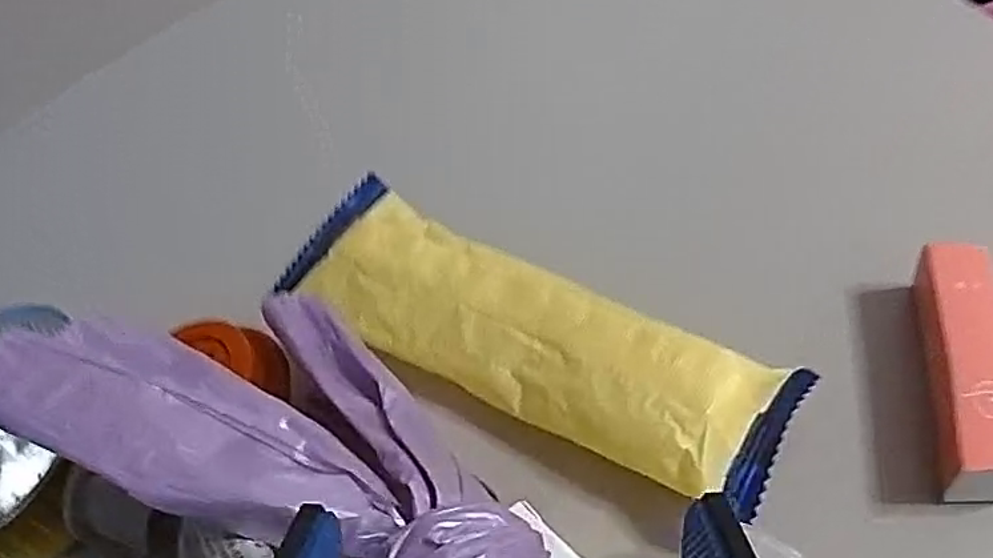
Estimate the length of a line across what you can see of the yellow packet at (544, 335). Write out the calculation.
Actual span ≈ 3.7 cm
Opposite edges: (508, 417), (569, 280)
Apparent span = √((569 − 508)² + (417 − 280)²) = 150 px
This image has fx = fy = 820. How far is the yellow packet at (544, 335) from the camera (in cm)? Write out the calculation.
Distance = focal length × actual span / apparent span = 820 × 3.7 / 150 = 20.2 cm
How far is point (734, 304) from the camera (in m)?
0.22
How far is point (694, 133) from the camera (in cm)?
25.6
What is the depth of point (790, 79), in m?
0.26
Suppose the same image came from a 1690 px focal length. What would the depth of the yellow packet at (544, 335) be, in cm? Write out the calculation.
Distance = focal length × actual span / apparent span = 1690 × 3.7 / 150 = 41.7 cm
